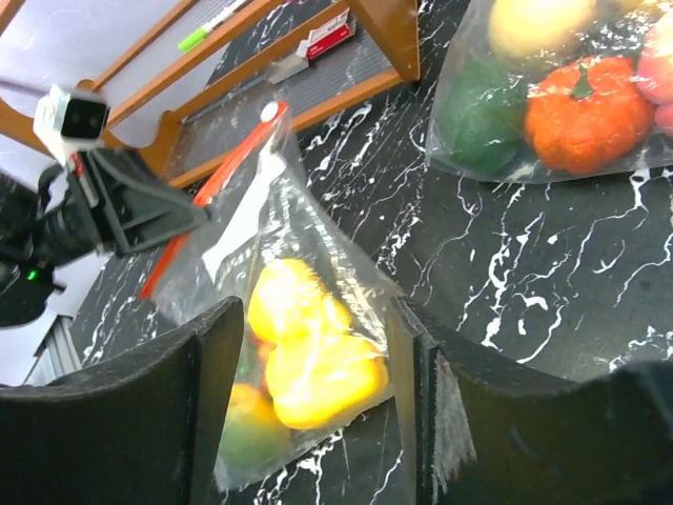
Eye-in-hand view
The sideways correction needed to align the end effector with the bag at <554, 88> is 16 centimetres right.
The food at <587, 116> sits 23 centimetres from the gripper's fingertips.
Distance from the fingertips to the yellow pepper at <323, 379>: 16 centimetres.
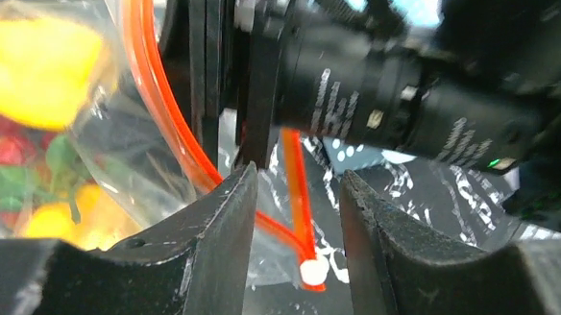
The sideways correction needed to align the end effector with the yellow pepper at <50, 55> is 16 centimetres left.
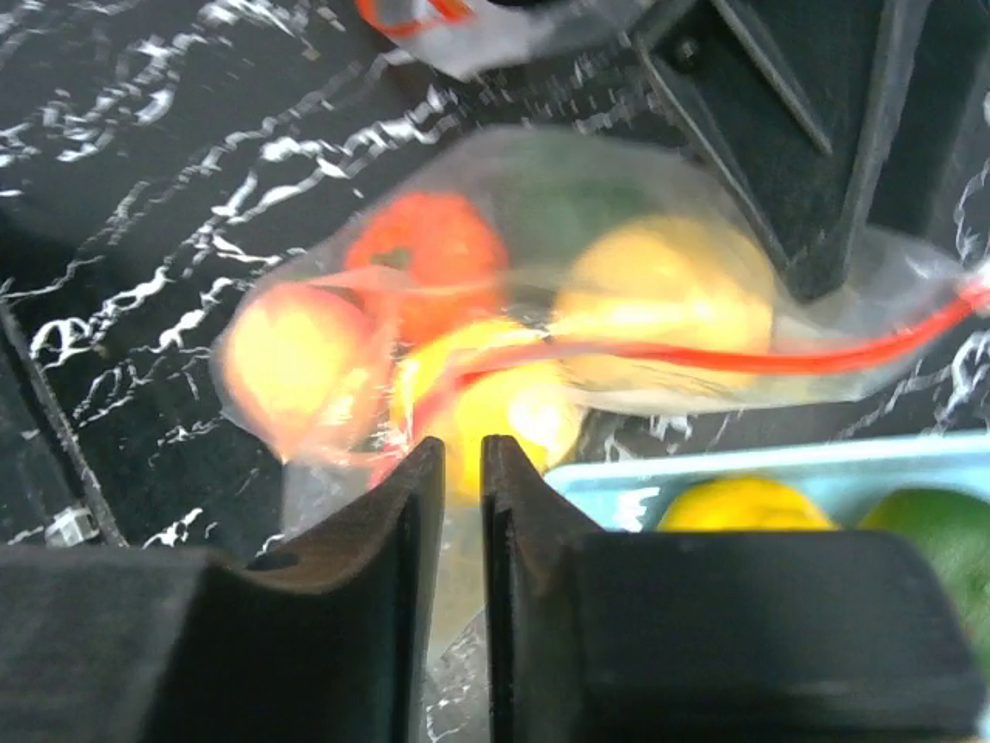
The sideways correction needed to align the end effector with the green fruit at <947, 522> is 18 centimetres right.
